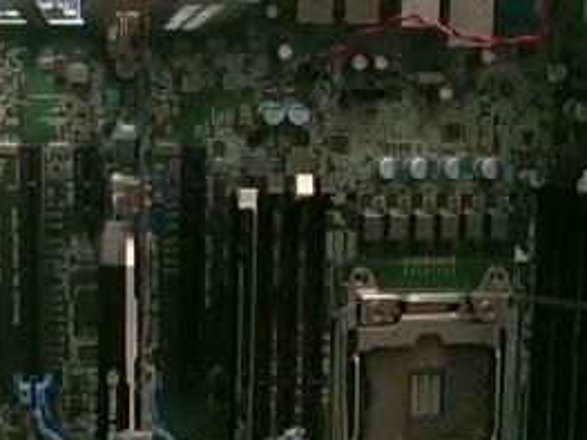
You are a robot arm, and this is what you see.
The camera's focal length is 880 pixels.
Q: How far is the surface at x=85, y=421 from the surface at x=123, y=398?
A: 7.8 centimetres
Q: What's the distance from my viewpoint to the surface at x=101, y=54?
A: 32.5 centimetres
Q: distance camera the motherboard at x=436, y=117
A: 35.5 centimetres
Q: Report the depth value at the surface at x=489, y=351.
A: 37.1 centimetres
